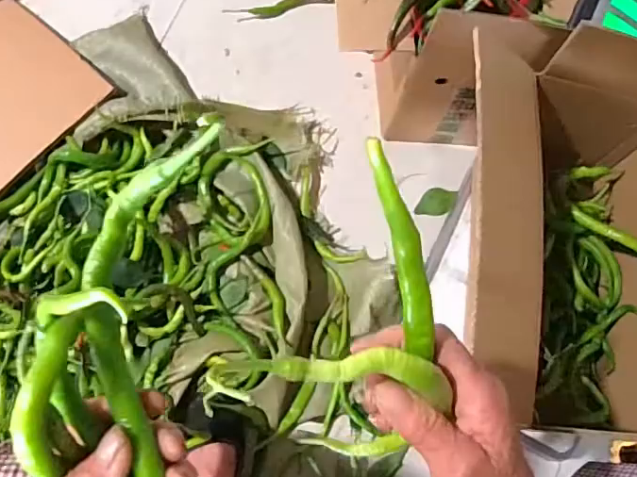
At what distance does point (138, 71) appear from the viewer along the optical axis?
0.838m

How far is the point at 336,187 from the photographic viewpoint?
83.8cm

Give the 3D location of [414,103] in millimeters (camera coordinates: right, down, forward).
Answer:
(131, -181, 755)

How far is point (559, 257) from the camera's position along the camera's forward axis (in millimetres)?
653

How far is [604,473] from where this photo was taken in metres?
0.527

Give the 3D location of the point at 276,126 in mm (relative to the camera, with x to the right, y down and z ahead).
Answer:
(-58, -161, 822)

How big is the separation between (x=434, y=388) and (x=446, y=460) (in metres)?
0.037

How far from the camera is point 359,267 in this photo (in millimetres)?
773

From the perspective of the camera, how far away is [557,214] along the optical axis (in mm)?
659

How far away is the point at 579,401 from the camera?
2.015 feet

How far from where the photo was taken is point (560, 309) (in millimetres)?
658

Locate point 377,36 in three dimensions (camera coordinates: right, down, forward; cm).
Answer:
(7.3, -23.2, 64.0)

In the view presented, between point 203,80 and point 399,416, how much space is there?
0.712 m

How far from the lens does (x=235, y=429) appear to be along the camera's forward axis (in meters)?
0.698
